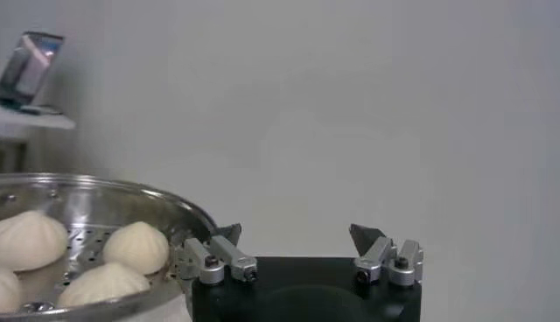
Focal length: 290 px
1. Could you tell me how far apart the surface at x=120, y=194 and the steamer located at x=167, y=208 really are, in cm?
7.8
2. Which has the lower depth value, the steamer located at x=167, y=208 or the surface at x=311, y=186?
steamer located at x=167, y=208
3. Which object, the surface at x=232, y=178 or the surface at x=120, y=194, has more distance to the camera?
surface at x=232, y=178
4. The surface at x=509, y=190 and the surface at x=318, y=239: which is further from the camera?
surface at x=318, y=239
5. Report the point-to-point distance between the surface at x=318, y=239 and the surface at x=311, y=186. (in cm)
9.4
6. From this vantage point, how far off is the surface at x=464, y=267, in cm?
38.4
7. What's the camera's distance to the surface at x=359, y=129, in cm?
47.9
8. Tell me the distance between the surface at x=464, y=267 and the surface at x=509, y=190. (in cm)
11.7
